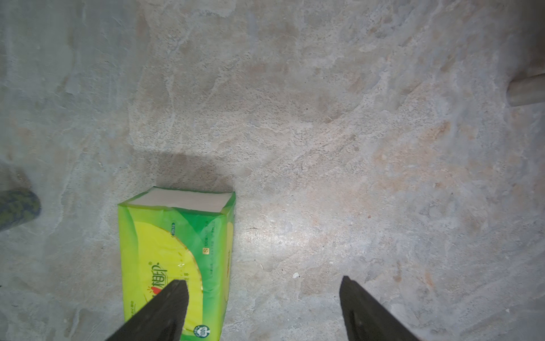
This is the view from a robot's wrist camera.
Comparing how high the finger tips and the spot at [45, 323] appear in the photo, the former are higher.
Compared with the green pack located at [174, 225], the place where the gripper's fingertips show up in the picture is lower.
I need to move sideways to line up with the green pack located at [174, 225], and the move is 7.7 cm to the left.
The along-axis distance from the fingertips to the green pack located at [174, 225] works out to 6.6 cm.
